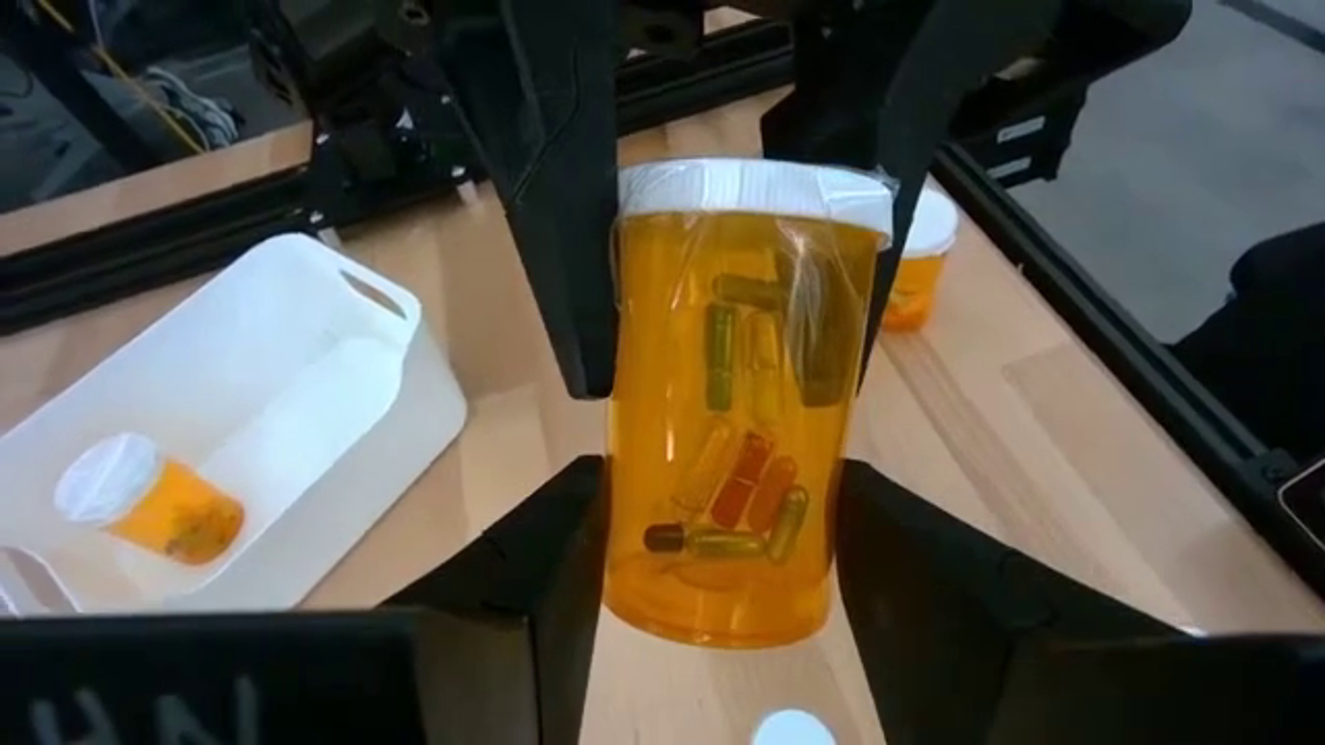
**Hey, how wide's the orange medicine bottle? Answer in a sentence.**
The physical width of the orange medicine bottle comes out to 1.4 inches.

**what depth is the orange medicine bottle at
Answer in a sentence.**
Along the camera's viewing axis, the orange medicine bottle is 3.7 inches out.

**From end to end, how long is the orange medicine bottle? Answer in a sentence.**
From one end to the other, the orange medicine bottle is roughly 2.7 inches.

